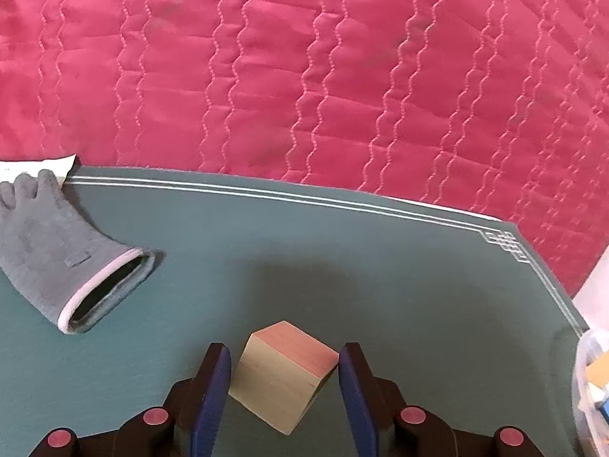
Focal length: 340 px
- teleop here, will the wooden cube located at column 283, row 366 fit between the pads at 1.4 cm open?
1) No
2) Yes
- 1
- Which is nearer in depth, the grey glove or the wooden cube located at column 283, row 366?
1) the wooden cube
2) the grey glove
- 1
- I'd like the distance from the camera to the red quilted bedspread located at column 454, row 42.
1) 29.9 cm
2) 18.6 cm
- 1
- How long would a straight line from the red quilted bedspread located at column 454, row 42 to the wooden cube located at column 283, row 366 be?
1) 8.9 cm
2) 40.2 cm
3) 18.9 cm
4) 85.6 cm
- 2
